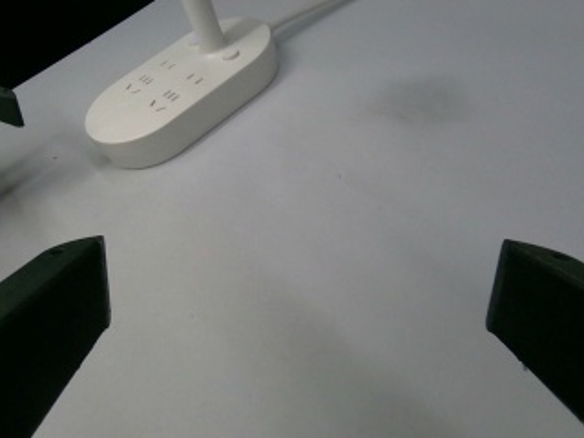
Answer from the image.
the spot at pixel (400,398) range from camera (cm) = 17.9
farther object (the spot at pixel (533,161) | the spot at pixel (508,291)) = spot at pixel (533,161)
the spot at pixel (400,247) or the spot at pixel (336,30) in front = spot at pixel (400,247)
